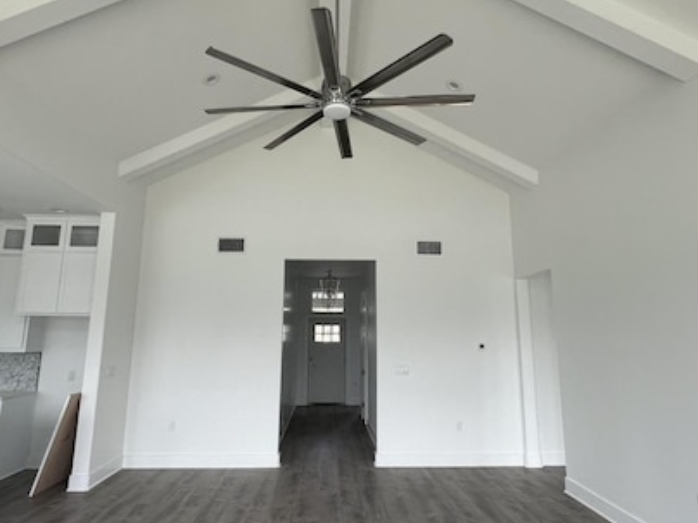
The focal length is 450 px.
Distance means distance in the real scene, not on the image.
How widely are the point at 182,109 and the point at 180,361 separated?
9.69ft

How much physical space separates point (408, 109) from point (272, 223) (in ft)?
7.21

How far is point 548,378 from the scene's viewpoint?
5661mm

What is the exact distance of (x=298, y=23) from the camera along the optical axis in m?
3.99

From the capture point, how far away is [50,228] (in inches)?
199

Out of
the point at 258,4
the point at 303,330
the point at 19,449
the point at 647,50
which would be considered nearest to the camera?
the point at 647,50

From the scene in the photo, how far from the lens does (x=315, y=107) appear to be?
9.44 ft

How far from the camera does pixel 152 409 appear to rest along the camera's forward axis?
5.40 meters

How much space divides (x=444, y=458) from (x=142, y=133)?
504 centimetres

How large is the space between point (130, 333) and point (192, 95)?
292 cm

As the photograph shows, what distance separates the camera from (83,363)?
5.33 metres

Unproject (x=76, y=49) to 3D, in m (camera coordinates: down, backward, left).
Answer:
(-1.58, -3.30, 2.02)

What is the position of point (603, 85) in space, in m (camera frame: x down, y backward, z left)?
(-1.43, -3.63, -2.05)

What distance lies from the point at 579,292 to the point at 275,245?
351 cm

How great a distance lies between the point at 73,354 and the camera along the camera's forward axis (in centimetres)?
535

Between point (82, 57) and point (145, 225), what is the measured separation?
2641mm

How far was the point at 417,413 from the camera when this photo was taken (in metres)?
5.55

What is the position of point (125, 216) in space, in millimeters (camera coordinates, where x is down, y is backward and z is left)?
(-525, -5189, 2602)

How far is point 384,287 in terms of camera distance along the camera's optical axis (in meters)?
5.77

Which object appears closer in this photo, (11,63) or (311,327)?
(11,63)

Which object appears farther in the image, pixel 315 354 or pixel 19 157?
pixel 315 354

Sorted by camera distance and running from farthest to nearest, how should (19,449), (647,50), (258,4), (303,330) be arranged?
(303,330)
(19,449)
(258,4)
(647,50)

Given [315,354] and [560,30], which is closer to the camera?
[560,30]
